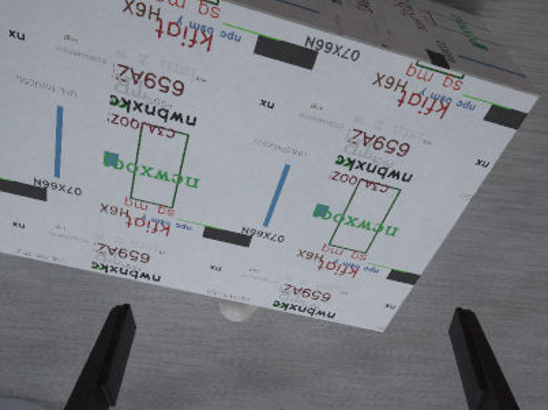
distant one of the spot at 515,109, the spot at 216,254: spot at 216,254
viewer distance to the box at 221,109 (centimetres): 22.2
proximity winner the spot at 44,109 vs the spot at 196,282: spot at 44,109
the spot at 74,184 depth (centimetres): 24.7
the spot at 430,187 camera depth (centimetres): 24.4
spatial distance the box at 221,109 to the spot at 430,187 (centimetres): 10.0
camera range to the spot at 105,79 (centimetres): 21.5
d(the spot at 515,109, the spot at 196,282) (centimetres): 17.3
